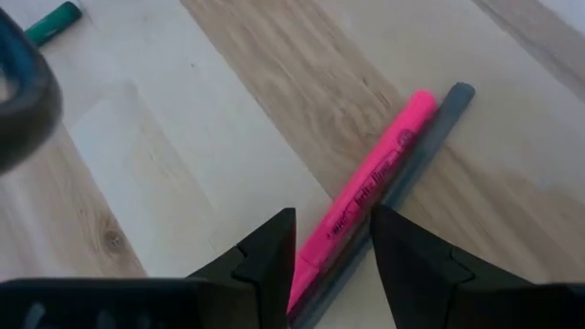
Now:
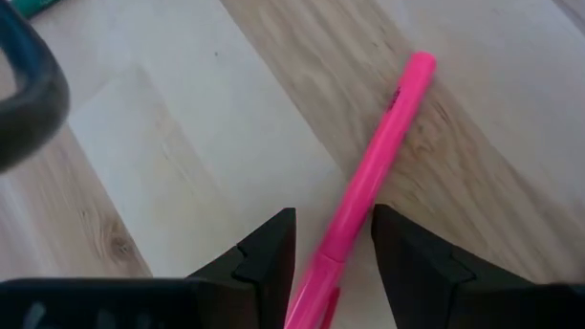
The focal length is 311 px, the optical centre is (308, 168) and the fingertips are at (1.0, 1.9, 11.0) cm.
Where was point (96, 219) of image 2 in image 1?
[91, 216]
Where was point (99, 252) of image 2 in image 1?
[95, 246]
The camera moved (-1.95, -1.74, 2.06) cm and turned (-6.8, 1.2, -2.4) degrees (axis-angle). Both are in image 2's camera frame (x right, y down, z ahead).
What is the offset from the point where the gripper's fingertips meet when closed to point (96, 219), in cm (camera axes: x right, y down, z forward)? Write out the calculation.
Same point in image 1: (91, 216)
Lens distortion: small
Without the rotation = (91, 216) rotated by (6.8, -1.2, 2.4) degrees = (82, 170)
Parallax in y = 170 - 219 = -49 px
Pixels from centre = 170 - 168 = 2 px
Depth = (focal length * move down - pixels from centre * move ahead) / parallax = (311 * (-1.74) - 2 * 2.06) / (-49) = (-541.14 - 4.12) / (-49) = -545.26 / (-49) = 11.1 cm
Right of the camera = (x - centre x) * depth / focal length = (96 - 308) * 11.1 / 311 = -7.6 cm
Down from the camera = (y - centre y) * depth / focal length = (219 - 168) * 11.1 / 311 = 1.8 cm
Offset = (right, down, depth) - fingertips = (-7.6, 1.8, 11.1) - (1.0, 1.9, 11.0) = (-8.6, -0.1, 0.1) cm
If I closed now, would that point be between the fingertips? no
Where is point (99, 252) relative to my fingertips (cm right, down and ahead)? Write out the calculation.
Same point in image 1: (95, 246)
Lens distortion: small
Without the rotation = (95, 246) rotated by (6.8, -1.2, 2.4) degrees = (88, 200)
Parallax in y = 200 - 252 = -52 px
Pixels from centre = 200 - 168 = 32 px
Depth = (focal length * move down - pixels from centre * move ahead) / parallax = (311 * (-1.74) - 32 * 2.06) / (-52) = (-541.14 - 65.92) / (-52) = -607.06 / (-52) = 11.7 cm
Right of the camera = (x - centre x) * depth / focal length = (99 - 308) * 11.7 / 311 = -7.9 cm
Down from the camera = (y - centre y) * depth / focal length = (252 - 168) * 11.7 / 311 = 3.2 cm
Offset = (right, down, depth) - fingertips = (-7.9, 3.2, 11.7) - (1.0, 1.9, 11.0) = (-8.9, 1.3, 0.7) cm
If I closed now, would that point be between the fingertips? no
